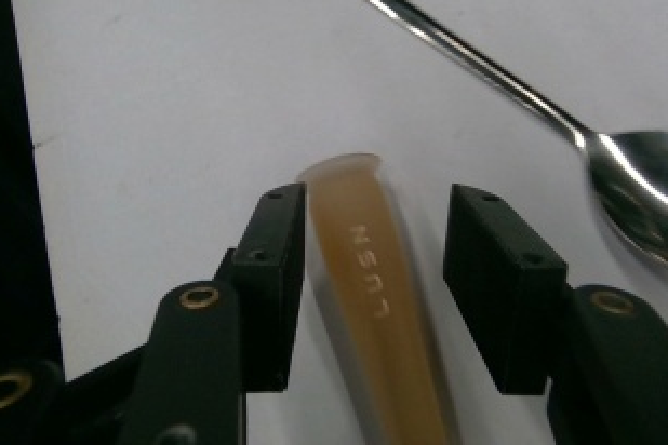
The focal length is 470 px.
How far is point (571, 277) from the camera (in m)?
0.11
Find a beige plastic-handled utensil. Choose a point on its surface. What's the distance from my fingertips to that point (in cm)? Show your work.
Where the fingertips would meet: at (367, 213), depth ≈ 11.2 cm
Beige plastic-handled utensil: at (349, 204), depth ≈ 9.4 cm
Ahead = object depth − fingertip depth = 9.4 − 11.2 = -1.8 cm
Right of the fingertips ≈ -0.5 cm
Down from the fingertips ≈ -0.3 cm
Distance = √(ahead² + right² + down²) = √((-1.8)² + (-0.5)² + (-0.3)²) = 1.9 cm
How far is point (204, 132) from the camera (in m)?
0.13
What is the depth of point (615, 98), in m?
0.12
